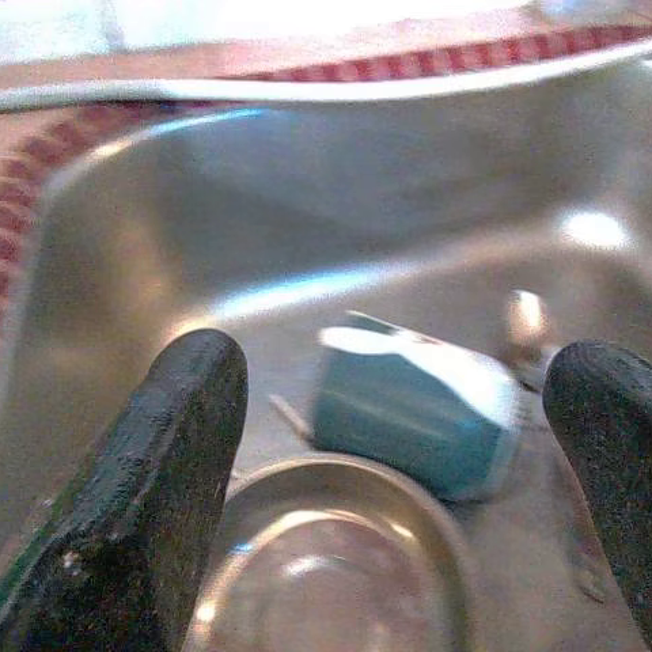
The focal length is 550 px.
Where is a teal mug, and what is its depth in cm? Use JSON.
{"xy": [416, 414], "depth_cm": 25.8}
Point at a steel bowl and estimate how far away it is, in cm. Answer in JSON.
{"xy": [315, 577], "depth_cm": 24.9}
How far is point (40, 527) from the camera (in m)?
0.06
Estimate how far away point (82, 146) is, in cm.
27.1
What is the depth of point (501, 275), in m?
0.40
